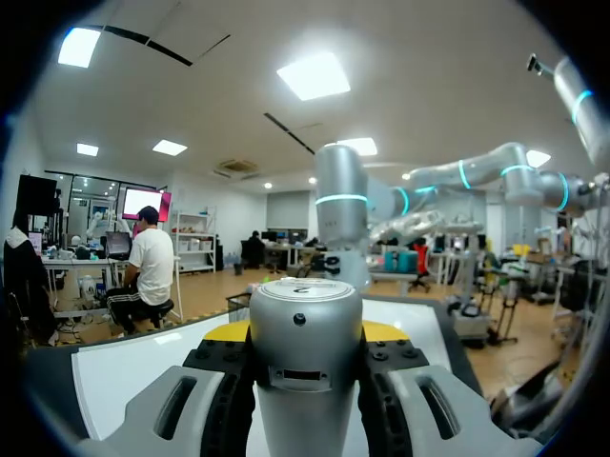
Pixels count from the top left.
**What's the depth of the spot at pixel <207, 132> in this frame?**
103.8 inches.

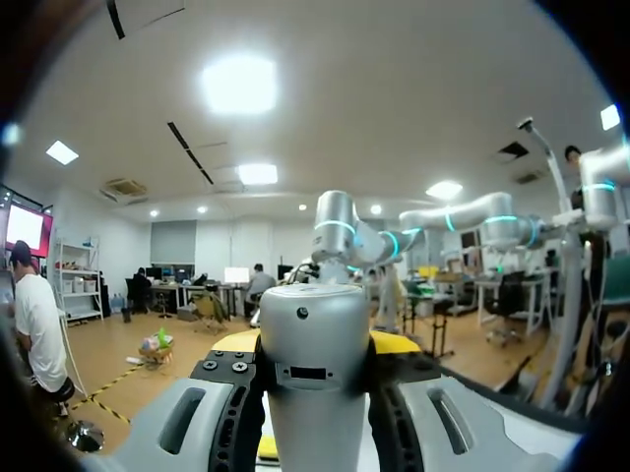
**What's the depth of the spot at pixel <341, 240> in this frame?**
17.7 inches.

